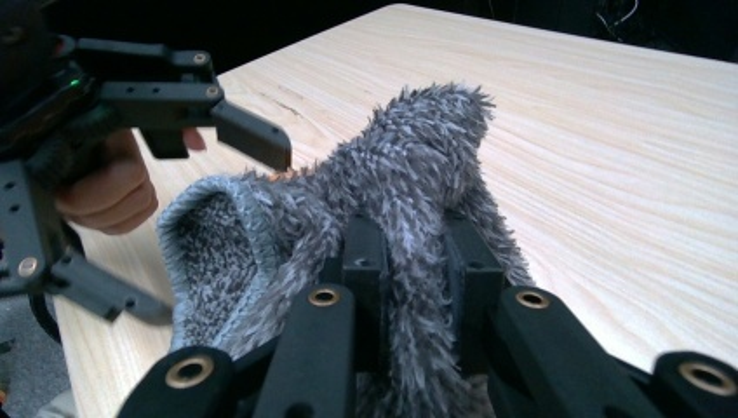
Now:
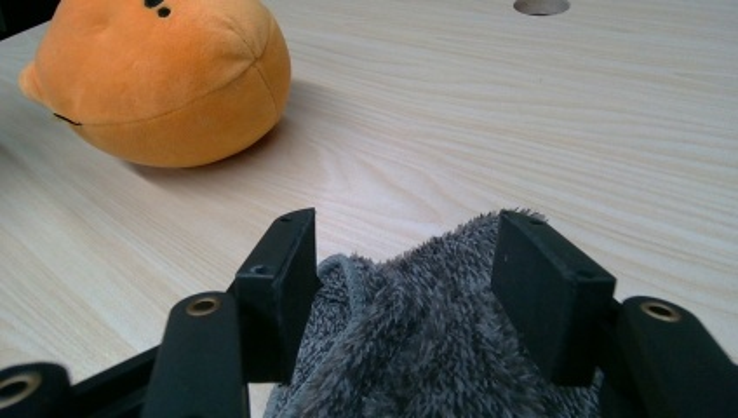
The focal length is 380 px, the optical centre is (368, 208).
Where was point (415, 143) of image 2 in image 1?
[637, 276]
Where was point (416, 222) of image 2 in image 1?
hidden
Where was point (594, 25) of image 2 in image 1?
out of view
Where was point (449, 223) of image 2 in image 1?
hidden
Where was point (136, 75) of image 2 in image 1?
hidden
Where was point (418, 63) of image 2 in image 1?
[625, 171]
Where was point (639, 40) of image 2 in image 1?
out of view
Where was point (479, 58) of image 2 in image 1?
[702, 177]
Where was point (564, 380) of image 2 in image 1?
on the gripper
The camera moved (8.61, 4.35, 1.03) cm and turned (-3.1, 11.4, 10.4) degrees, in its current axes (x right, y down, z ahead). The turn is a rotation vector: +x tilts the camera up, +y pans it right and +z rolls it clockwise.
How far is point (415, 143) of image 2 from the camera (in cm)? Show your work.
Match in image 1: (637, 276)
Lens distortion: small
Without the rotation = (637, 276) rotated by (3.1, -11.4, -10.4) degrees = (541, 211)
Parallax in x = 541 - 415 = 126 px
Pixels from centre = 541 - 368 = 173 px
Depth = (focal length × move right - pixels from centre × move ahead) / parallax = (380 × 8.61 - 173 × 1.03) / 126 = (3271.8 - 178.19) / 126 = 3093.61 / 126 = 24.6 cm
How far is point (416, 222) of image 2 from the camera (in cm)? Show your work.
Match in image 1: hidden, so can't triangulate
Depth ≈ 19.8 cm
